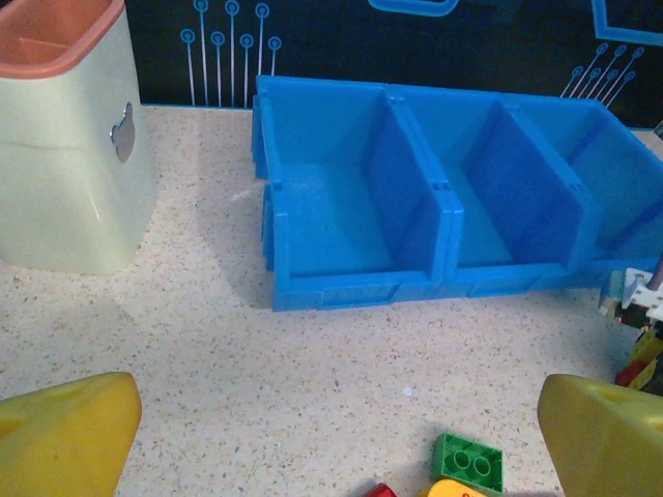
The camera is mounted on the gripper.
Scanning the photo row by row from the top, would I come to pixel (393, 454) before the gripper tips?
No.

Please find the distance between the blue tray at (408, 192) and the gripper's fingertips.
0.329 m away.

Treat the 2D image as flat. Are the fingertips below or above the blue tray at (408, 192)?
The fingertips appear below the blue tray at (408, 192) in the 2D image.

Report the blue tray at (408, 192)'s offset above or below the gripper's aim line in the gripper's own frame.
Move the gripper 0.060 m down.

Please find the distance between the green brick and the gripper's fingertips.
0.271 m away.

